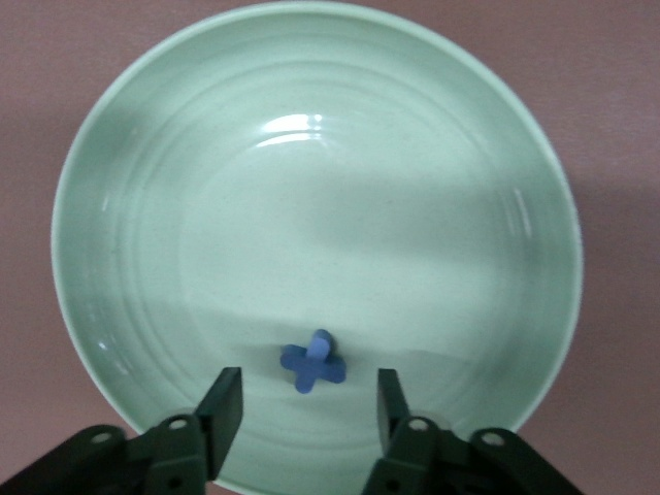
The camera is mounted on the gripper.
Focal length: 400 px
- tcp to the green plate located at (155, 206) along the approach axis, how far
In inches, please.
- Estimated 0.4 in.
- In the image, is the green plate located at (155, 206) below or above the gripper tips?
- The green plate located at (155, 206) appears above the gripper tips in the image.
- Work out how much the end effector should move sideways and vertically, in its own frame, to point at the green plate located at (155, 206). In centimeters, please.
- Move the gripper 6.5 cm to the left and 8.1 cm up.
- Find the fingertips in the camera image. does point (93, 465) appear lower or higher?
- In the camera image, point (93, 465) appears lower than the fingertips.
